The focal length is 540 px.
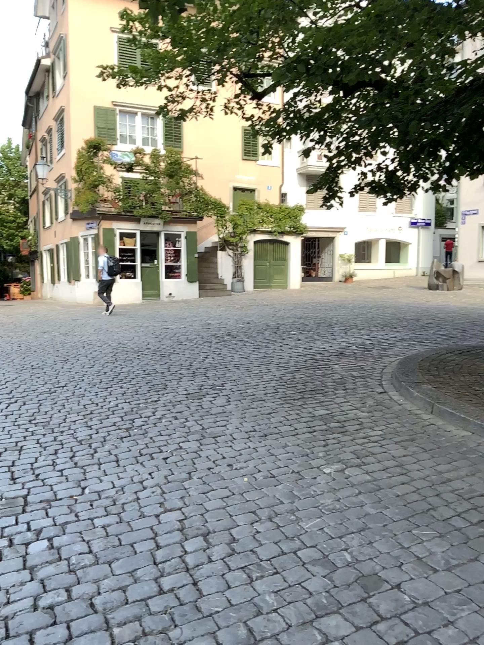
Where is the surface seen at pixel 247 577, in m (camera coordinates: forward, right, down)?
(2.44, 0.02, 1.17)

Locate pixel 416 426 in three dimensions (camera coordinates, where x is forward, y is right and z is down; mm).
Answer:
(4488, 1445, 880)

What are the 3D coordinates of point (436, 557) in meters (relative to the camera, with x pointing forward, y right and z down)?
(2.60, 0.93, 1.14)

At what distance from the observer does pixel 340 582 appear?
7.89ft

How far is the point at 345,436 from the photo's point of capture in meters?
4.31

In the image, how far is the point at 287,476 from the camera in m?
3.56

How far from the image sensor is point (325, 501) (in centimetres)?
318

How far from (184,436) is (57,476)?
110cm

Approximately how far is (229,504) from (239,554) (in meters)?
0.55

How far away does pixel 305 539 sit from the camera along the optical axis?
2.76m

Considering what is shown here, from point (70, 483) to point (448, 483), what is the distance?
2434 millimetres

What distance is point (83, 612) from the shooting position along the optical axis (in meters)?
2.24

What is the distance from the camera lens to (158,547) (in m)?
2.72

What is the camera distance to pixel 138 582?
8.00ft

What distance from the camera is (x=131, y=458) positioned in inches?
155
